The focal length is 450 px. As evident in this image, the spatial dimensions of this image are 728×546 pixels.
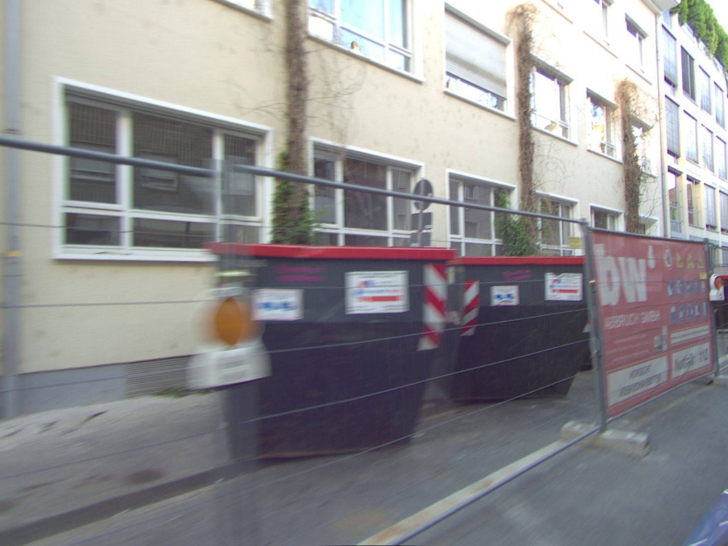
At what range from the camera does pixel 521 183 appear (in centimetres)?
1215

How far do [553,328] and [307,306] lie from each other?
11.0 feet

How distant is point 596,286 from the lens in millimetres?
4139

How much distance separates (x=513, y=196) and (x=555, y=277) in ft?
24.5

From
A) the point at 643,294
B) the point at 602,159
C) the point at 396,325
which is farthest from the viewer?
the point at 602,159

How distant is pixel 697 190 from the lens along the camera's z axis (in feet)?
75.6

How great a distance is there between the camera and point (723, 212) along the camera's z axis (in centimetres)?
2540

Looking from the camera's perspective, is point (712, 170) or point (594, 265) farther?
point (712, 170)

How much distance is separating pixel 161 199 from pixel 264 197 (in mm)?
6133

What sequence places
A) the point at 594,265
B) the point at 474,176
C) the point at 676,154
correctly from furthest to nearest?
the point at 676,154 → the point at 474,176 → the point at 594,265

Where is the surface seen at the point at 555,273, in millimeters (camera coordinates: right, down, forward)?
(2204, 5, 5128)

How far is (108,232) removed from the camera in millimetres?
13689

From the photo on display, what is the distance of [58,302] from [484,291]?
5.10 metres

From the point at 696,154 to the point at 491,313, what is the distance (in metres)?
24.5

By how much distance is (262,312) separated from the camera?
3.29m

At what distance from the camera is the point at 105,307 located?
5.87 metres

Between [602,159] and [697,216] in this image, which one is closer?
[602,159]

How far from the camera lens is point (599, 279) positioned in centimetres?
429

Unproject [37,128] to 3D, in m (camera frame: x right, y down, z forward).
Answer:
(-3.90, -1.66, 5.48)

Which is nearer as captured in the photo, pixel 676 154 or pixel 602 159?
pixel 602 159

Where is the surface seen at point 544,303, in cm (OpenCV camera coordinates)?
(208, 34, 513)

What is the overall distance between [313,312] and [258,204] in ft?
15.2

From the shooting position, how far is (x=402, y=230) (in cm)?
958
